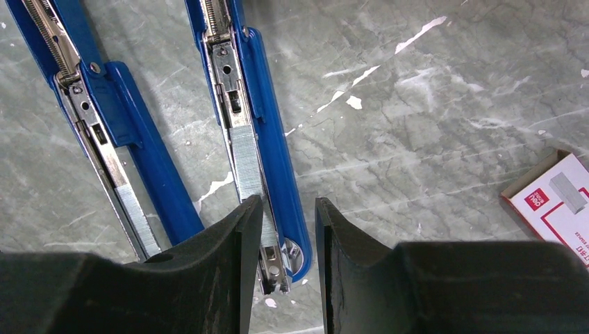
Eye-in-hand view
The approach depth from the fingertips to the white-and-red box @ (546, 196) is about 0.012 meters.
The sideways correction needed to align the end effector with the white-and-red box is 0.142 meters right.
